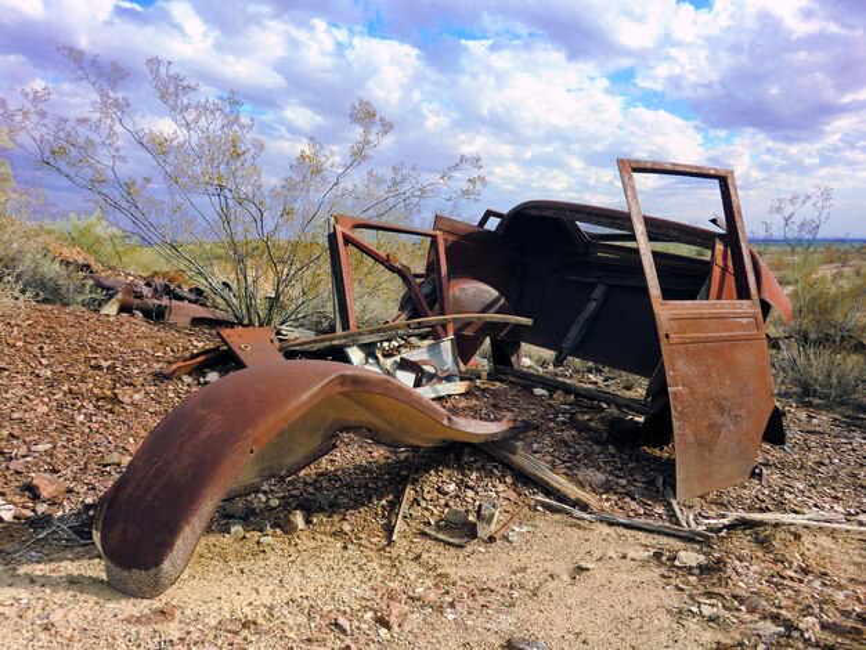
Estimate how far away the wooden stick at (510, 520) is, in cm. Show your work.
Endpoints: (531, 498), (489, 542)
Actual size ≈ 29.6 cm
Apparent size = √((531 - 489)² + (542 - 498)²) = 61 px
Focal length ≈ 640 px
Distance = focal length · actual size / apparent size = 640 · 29.6 / 61 = 310.6 cm
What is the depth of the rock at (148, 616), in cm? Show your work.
Endpoints: (127, 623), (177, 608)
Actual size ≈ 16.5 cm
Apparent size = √((177 - 127)² + (623 - 608)²) = 52 px
Distance = focal length · actual size / apparent size = 640 · 16.5 / 52 = 203.1 cm
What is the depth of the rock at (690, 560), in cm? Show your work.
Endpoints: (675, 557), (706, 562)
Actual size ≈ 14.1 cm
Apparent size = √((706 - 675)² + (562 - 557)²) = 31 px
Distance = focal length · actual size / apparent size = 640 · 14.1 / 31 = 291.1 cm
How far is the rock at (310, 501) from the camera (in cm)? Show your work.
Endpoints: (296, 506), (328, 501)
Actual size ≈ 16.0 cm
Apparent size = √((328 - 296)² + (506 - 501)²) = 32 px
Distance = focal length · actual size / apparent size = 640 · 16.0 / 32 = 320.0 cm
